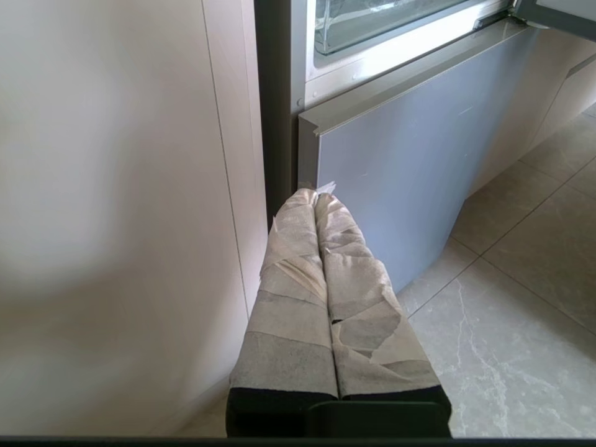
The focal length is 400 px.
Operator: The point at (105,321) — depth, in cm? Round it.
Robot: The point at (105,321) sits about 60cm away.
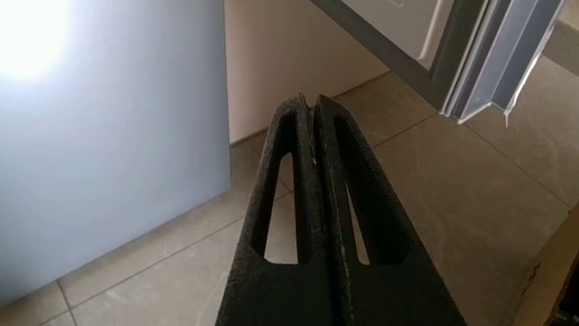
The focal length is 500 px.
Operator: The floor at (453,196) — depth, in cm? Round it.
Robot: The floor at (453,196) sits about 134cm away.
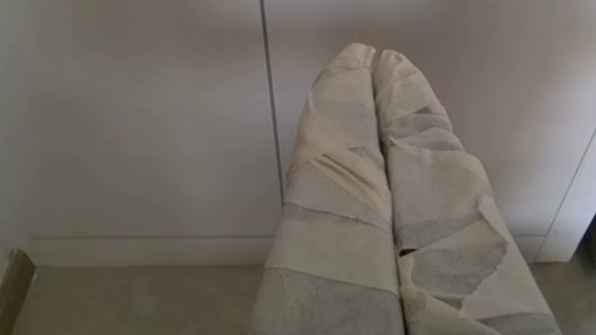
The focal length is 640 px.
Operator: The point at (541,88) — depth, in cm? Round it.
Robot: The point at (541,88) sits about 82cm away.
